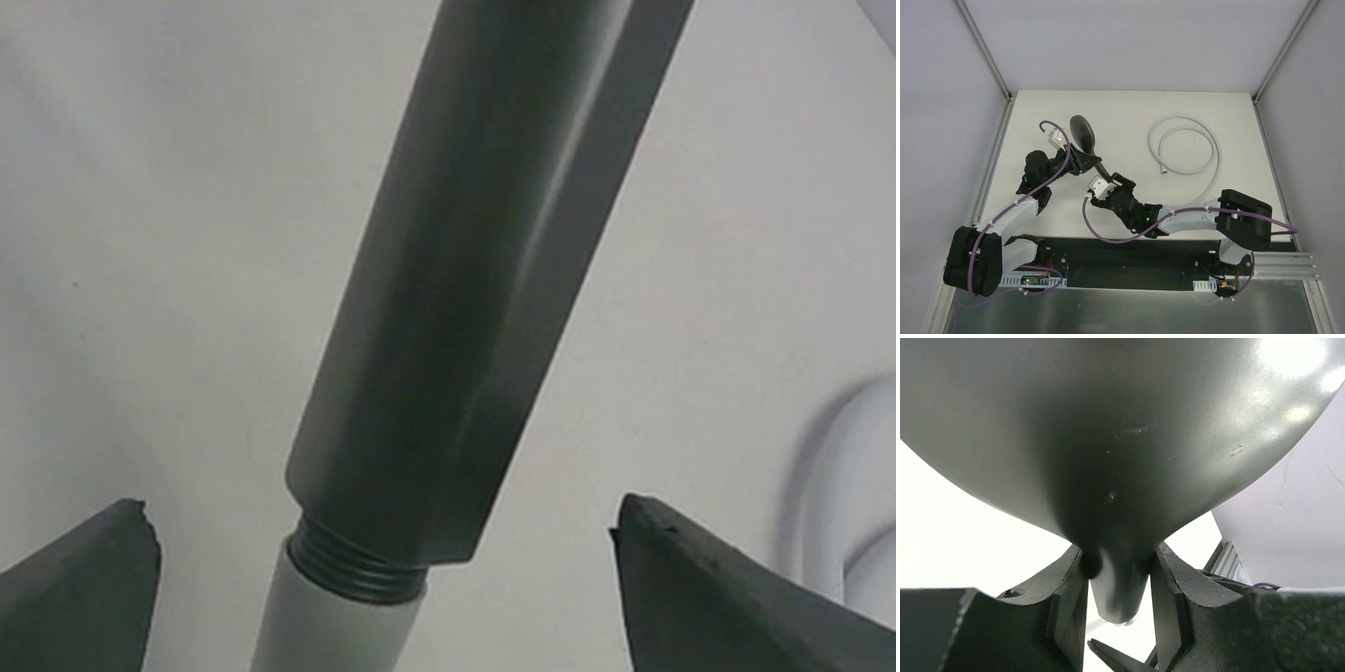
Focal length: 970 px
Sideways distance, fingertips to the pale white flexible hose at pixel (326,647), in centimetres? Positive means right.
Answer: -0.8
